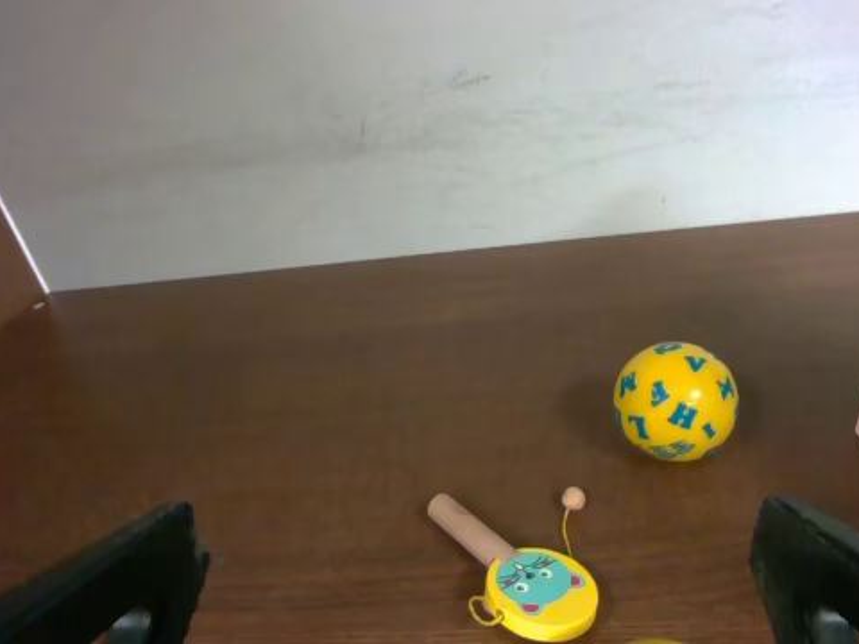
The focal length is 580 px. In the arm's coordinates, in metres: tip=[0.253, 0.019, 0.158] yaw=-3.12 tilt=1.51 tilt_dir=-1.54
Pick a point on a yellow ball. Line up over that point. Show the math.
Yellow ball: at (673, 396)
Going straight down, the gripper lands: below the picture
Error right in the picture: about 0.088 m
Error up in the picture: about 0.187 m
Picture right, in the arm's axes = (cos(yaw), sin(yaw)) = (cos(-3.12), sin(-3.12)) = (-1.000, -0.022)
Picture up, in the arm's axes = (-sin(yaw), cos(yaw)) = (0.022, -1.000)
Move = error right * picture right + error up * picture up = 0.088 * (-1.000, -0.022) + 0.187 * (0.022, -1.000) = (-0.084, -0.189) m
New position = tip + move = (0.253, 0.019) + (-0.084, -0.189) = (0.169, -0.170) m
Length of the move = sqrt((-0.084)^2 + (-0.189)^2) = 0.207 m
Lined up to begin with (within 0.02 m)? 0.207 >= 0.02, so no
